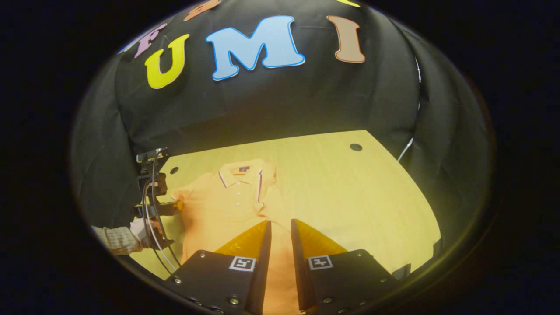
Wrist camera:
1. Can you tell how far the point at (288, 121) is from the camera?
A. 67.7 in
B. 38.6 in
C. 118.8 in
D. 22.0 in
D. 22.0 in
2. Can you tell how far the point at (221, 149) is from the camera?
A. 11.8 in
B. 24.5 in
B. 24.5 in
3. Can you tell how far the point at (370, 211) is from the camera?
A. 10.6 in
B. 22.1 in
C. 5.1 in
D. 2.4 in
A. 10.6 in
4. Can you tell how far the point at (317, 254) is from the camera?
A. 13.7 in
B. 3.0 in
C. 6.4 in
B. 3.0 in
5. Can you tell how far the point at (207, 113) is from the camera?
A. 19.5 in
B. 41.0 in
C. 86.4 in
A. 19.5 in
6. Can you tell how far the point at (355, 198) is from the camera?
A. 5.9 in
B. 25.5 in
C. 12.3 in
C. 12.3 in
